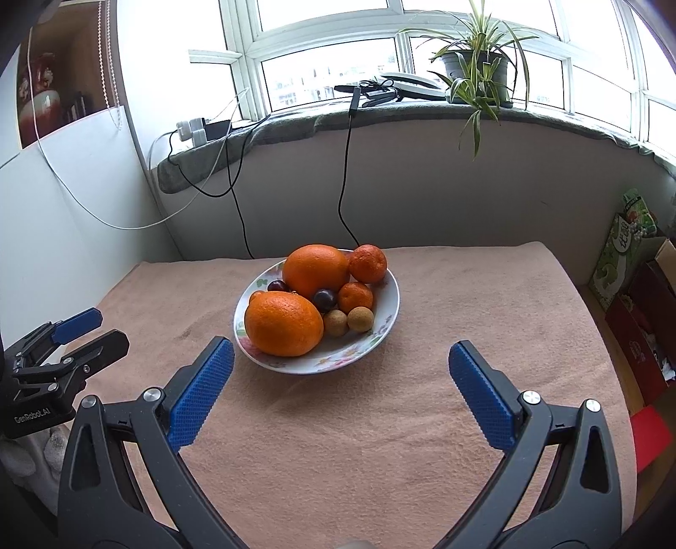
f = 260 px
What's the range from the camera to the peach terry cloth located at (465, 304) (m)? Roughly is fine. 0.27 m
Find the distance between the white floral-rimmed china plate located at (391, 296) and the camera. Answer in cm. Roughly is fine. 26 cm
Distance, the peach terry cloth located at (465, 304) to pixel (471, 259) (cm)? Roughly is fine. 9 cm
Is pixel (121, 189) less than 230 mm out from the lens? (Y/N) N
